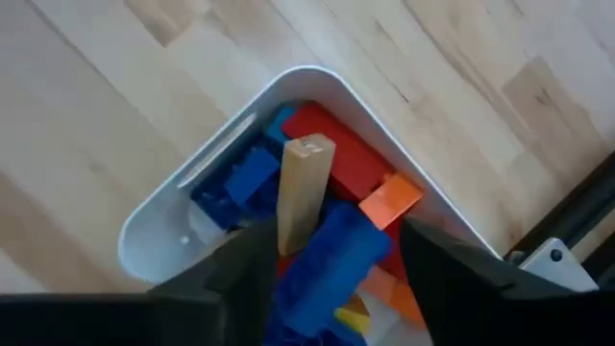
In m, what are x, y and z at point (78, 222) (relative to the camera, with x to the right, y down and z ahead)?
(-0.163, 0.033, 0.216)

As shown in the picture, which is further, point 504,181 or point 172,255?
point 504,181

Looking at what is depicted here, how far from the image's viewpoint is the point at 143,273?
152 mm

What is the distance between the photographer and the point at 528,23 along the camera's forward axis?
0.246m

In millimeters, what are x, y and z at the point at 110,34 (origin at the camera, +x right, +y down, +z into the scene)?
(-137, -95, 210)

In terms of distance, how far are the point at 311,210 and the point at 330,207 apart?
0.60 inches

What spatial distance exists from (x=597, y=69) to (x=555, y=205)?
0.117 metres

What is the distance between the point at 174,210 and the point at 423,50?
0.210 meters

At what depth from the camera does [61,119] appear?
0.210m

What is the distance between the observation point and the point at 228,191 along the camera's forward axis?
7.09 inches

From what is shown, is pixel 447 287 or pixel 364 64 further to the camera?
pixel 364 64

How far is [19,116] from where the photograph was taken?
0.678 feet

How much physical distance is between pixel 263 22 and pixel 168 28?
0.214ft

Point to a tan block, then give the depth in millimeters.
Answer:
[306, 187], 155 millimeters

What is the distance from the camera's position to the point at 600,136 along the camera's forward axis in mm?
262

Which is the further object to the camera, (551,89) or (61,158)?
(551,89)

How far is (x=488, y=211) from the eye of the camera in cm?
25.4

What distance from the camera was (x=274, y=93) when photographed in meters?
0.159

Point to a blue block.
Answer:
(332,259)
